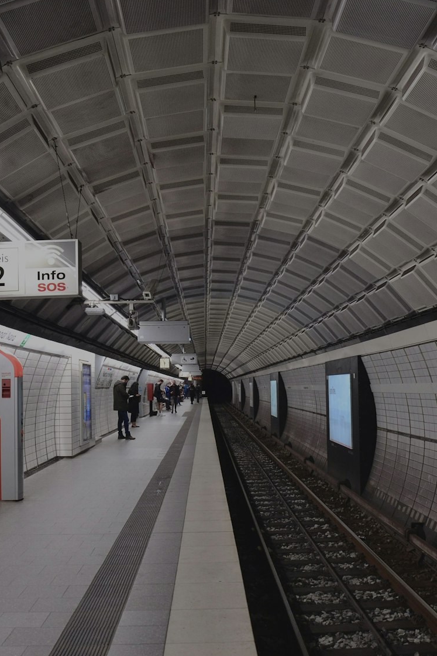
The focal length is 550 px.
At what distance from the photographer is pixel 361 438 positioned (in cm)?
1059

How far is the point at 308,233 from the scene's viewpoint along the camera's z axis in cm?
945

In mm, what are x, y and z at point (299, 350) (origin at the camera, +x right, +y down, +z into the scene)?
(2710, 761, 18186)

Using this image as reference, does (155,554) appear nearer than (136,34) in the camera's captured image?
No

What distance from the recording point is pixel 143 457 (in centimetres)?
1317

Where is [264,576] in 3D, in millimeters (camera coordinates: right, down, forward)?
(593, 3174, 6906)

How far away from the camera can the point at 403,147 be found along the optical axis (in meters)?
5.78

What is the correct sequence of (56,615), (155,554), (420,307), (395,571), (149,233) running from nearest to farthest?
(56,615), (155,554), (395,571), (420,307), (149,233)

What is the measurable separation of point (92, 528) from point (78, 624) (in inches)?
110

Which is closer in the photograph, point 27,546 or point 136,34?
point 136,34

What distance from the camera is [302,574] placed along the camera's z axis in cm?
688

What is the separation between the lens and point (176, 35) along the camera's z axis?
15.6 ft

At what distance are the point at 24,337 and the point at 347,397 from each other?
6.42 meters

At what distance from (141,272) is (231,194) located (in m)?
4.37

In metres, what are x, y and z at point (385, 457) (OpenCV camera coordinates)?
(3.16, 2.45, 10.16)

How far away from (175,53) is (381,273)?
5.04 meters

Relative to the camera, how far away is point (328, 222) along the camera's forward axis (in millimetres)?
8614

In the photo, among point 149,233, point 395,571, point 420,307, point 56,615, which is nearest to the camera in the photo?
point 56,615

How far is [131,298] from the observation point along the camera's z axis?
14446 mm

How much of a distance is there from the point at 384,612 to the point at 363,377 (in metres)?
5.59

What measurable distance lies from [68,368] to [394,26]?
9.97 metres

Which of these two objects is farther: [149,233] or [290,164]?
[149,233]

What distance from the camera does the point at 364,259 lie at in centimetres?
884
